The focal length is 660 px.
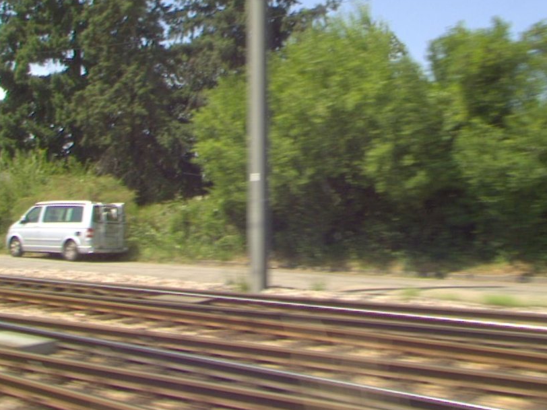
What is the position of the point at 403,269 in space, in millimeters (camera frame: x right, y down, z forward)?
(3407, 1638, 17394)

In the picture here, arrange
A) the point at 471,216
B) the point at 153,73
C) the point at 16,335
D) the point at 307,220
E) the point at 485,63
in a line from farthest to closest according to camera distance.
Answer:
the point at 153,73 → the point at 307,220 → the point at 471,216 → the point at 485,63 → the point at 16,335

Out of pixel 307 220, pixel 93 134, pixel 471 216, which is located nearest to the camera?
pixel 471 216

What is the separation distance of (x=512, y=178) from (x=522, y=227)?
1.37 m

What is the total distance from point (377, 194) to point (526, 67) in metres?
5.53

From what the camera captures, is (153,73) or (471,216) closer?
(471,216)

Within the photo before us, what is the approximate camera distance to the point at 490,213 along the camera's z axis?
658 inches

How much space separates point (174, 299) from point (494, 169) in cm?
871

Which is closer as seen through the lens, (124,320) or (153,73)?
(124,320)

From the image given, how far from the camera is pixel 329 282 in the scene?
49.3ft

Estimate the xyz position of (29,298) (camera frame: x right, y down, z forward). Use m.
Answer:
(-4.32, 1.59, 11.64)

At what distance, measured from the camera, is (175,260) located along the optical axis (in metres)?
21.7

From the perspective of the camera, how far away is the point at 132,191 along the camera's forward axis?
30421 millimetres

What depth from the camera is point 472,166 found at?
1698 cm

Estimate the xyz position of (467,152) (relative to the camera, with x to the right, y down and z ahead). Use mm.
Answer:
(4664, -1202, 15907)

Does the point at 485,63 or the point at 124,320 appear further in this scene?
the point at 485,63

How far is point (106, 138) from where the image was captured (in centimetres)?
2928

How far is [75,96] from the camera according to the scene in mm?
35930

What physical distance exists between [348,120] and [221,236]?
6300 mm

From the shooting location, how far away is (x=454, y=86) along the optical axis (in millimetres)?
18055

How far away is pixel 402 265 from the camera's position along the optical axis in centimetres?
1741

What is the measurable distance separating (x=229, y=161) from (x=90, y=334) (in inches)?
492

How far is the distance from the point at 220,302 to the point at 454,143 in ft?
30.7
